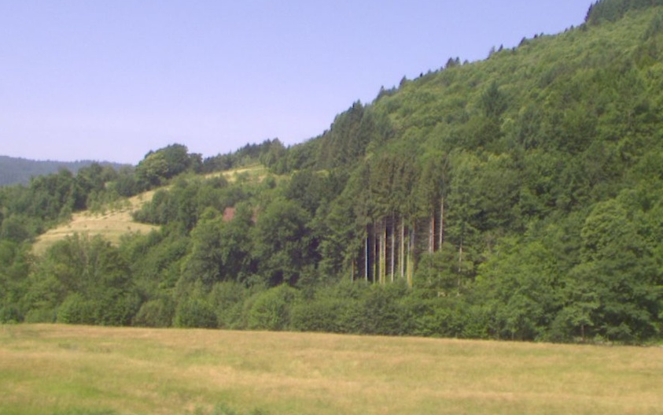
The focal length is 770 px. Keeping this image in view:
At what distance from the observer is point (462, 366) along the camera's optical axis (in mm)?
78079

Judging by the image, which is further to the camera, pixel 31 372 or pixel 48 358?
pixel 48 358

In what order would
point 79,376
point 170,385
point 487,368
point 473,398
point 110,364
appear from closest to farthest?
point 473,398 → point 170,385 → point 79,376 → point 110,364 → point 487,368

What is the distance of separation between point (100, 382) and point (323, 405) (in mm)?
21774

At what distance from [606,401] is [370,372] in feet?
87.1

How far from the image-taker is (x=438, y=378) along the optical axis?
69785 millimetres

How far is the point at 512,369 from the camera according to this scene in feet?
250

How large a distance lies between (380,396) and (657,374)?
31.5m

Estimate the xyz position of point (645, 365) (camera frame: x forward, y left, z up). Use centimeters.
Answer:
(7893, -3220, -1561)

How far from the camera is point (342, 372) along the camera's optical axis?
75301 mm

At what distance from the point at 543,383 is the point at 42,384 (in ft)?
143

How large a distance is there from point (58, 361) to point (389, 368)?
32706mm

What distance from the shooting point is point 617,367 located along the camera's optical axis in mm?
76964

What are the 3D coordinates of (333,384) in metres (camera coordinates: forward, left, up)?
(62.19, -0.11, -13.92)

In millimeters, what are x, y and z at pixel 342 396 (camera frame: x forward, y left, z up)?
(55900, -811, -13378)

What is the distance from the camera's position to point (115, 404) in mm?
53873

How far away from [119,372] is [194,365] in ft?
32.5

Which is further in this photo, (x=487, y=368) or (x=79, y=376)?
(x=487, y=368)

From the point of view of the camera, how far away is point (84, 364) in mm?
71533

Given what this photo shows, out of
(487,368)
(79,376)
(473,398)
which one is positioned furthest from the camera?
(487,368)

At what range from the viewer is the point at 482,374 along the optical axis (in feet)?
243

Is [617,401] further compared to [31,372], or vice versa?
[31,372]

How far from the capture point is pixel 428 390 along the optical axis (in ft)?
195
